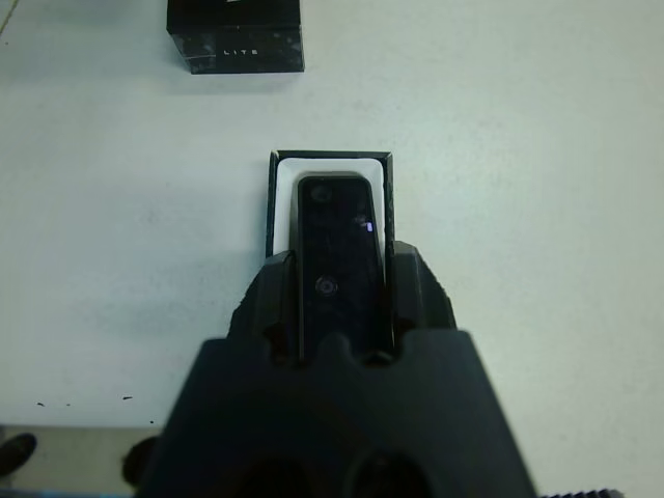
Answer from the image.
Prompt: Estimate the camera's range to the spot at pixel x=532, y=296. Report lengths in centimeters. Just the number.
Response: 14.7

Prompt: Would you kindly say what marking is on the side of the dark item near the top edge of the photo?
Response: The word "LITE" in pale letters

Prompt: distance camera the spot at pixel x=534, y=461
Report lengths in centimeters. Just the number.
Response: 13.8

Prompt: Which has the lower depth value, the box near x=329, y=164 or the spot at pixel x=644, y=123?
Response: box near x=329, y=164

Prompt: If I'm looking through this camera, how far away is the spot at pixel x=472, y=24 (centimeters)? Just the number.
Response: 16.2

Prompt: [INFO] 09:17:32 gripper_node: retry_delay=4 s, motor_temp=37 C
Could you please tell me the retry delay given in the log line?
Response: 4 s

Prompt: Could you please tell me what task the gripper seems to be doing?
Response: Placing or lifting a device in a box

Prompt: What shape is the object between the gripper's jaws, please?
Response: It is a long rectangle with rounded corners.

